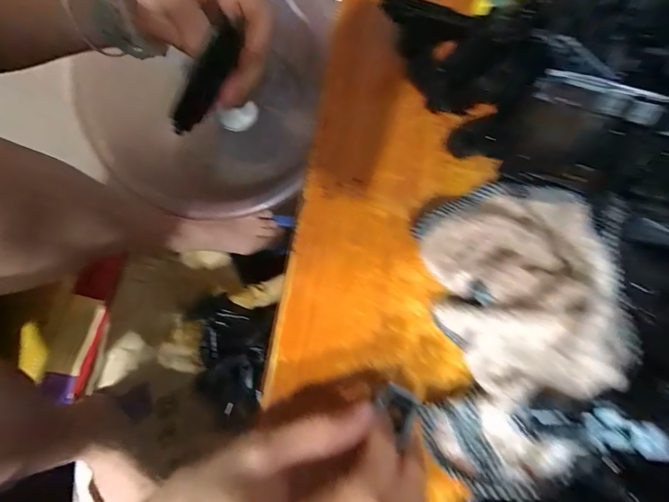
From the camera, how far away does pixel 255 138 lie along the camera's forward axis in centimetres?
59.6

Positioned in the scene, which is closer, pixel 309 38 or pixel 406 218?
pixel 406 218

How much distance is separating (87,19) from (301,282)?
9.91 inches

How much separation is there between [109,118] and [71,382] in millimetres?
394

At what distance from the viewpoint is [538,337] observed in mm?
180

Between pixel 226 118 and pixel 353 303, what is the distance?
0.470 metres

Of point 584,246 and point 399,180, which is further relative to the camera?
point 399,180

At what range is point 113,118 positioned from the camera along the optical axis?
0.561 meters

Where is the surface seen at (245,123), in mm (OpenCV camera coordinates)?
(-145, -208, 579)

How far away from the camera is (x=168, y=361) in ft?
1.758

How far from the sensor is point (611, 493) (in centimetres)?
17.1

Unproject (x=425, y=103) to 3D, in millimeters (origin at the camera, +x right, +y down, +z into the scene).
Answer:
(63, -102, 247)

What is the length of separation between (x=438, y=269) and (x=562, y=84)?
4.79 inches

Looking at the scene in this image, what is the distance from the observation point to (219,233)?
1.583ft

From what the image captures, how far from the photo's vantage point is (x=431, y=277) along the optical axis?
0.718 ft

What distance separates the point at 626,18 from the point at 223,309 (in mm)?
590

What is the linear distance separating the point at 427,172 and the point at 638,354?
0.499 ft

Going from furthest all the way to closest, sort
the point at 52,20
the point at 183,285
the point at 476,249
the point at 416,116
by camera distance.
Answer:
the point at 183,285
the point at 52,20
the point at 416,116
the point at 476,249

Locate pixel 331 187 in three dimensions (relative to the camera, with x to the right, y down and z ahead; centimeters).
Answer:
(-0.2, -4.2, 23.2)

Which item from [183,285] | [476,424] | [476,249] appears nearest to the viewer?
[476,424]

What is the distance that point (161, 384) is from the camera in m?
0.526

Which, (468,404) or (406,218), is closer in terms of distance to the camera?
(468,404)

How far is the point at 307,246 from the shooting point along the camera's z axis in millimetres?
222
